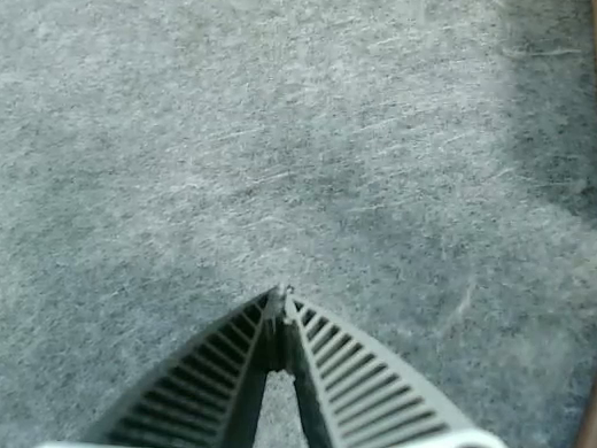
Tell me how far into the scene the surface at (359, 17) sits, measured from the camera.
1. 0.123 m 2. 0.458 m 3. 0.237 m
3
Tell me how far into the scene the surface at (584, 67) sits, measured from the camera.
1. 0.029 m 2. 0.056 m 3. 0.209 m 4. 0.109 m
3
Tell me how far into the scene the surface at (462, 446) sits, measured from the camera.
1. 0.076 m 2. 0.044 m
1
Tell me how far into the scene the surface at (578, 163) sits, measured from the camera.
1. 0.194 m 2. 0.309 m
1
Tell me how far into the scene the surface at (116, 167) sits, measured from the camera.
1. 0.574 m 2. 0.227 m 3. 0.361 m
2
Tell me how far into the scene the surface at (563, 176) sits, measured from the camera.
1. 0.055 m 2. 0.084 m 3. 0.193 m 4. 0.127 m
3
